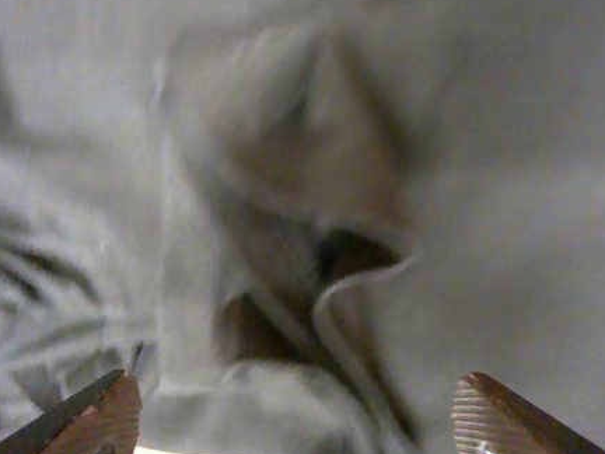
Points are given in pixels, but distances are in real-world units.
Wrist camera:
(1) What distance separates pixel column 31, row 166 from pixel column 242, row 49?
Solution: The estimated distance from pixel column 242, row 49 to pixel column 31, row 166 is 9.9 centimeters.
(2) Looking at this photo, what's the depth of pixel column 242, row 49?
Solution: The range from the camera to pixel column 242, row 49 is 15.8 centimeters.
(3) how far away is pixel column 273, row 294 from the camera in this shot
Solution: From where the picture was taken, pixel column 273, row 294 is about 18.0 centimeters away.
